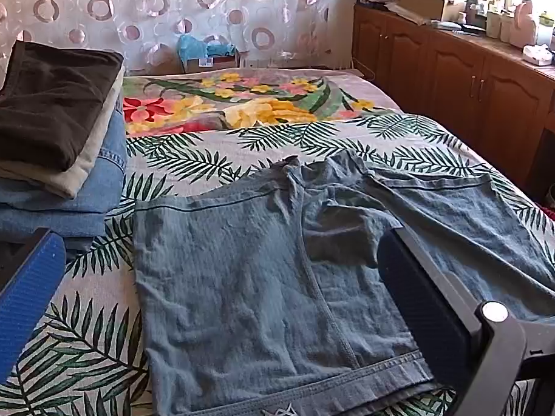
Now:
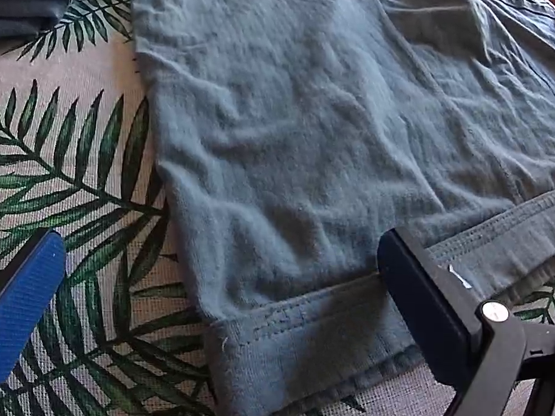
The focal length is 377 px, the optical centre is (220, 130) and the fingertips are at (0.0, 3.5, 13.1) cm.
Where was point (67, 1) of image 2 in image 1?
[92, 239]
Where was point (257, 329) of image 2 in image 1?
out of view
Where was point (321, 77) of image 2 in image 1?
[238, 299]
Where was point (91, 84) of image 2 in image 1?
[110, 299]
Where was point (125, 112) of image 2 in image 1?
[130, 318]
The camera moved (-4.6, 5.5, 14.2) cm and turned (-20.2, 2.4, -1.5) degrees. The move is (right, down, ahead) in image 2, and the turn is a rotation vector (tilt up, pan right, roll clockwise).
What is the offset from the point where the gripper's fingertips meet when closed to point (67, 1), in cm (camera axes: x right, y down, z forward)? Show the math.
Match in image 1: (92, 239)
Lens distortion: too large to triangulate
Depth ~ 19.6 cm
Right of the camera ~ -8.8 cm
Down from the camera ~ -7.4 cm
From the fingertips = (right, down, depth) - fingertips = (-8.8, -7.4, 19.6) - (0.0, 3.5, 13.1) = (-8.8, -10.9, 6.5) cm
Between the fingers? no
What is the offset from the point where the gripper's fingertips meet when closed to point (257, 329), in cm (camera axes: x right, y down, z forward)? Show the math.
Match in image 1: out of view, so can't triangulate
Depth ~ 9.0 cm
Right of the camera ~ 1.0 cm
Down from the camera ~ 5.3 cm
From the fingertips = (right, down, depth) - fingertips = (1.0, 5.3, 9.0) - (0.0, 3.5, 13.1) = (1.0, 1.8, -4.1) cm
Between the fingers? maybe
